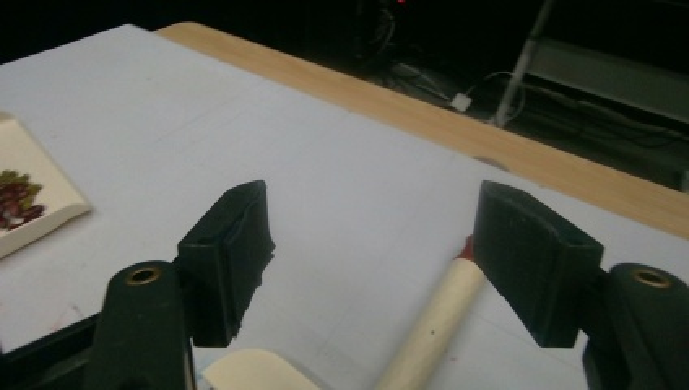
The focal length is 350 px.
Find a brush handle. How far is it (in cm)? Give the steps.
Position in the image: (410, 369)
Endpoints: (417, 320), (449, 340)
Size in pixels = sqrt((449 - 417)^2 + (340 - 320)^2) = 38 px
Actual size: about 2.0 cm
Distance = focal length * actual size / size in pixels = 350 * 2.0 / 38 = 18.4 cm
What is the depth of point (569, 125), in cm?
156.4
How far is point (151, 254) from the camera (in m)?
0.243
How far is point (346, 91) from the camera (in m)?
0.441
